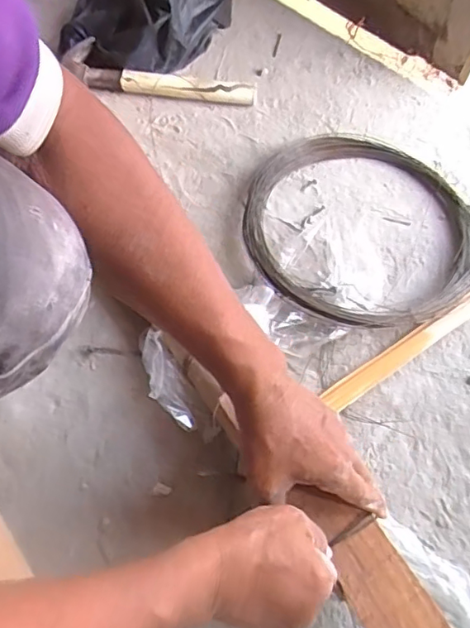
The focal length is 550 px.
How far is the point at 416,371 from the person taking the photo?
0.612m

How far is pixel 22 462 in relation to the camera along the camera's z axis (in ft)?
1.899

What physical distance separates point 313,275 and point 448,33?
1.321ft

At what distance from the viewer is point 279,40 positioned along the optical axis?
823mm

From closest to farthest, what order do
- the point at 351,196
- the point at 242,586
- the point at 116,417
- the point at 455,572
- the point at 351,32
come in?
the point at 242,586 → the point at 455,572 → the point at 116,417 → the point at 351,196 → the point at 351,32

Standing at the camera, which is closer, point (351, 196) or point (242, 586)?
point (242, 586)

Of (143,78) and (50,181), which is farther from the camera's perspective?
(143,78)

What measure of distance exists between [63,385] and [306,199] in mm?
378

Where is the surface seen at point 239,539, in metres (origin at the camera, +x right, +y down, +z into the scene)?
(0.003, 0.150, 0.362)

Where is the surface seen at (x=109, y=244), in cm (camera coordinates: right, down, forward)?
(-7.7, -4.3, 34.3)

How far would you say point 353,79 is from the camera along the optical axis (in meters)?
0.784

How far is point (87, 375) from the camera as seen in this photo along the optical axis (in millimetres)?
614

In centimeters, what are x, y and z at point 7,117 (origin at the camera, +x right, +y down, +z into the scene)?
(-10.9, -9.4, 27.0)

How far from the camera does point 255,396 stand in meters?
0.393

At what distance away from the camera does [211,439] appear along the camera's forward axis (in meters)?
0.569

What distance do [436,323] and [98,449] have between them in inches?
15.55

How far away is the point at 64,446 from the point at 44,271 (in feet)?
1.199

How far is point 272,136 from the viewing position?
0.756 metres

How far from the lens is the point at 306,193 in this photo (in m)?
0.716

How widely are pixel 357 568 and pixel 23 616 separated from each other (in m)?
0.264

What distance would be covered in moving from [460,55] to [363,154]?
0.625 feet

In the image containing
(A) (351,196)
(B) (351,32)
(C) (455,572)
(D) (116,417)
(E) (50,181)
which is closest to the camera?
(E) (50,181)
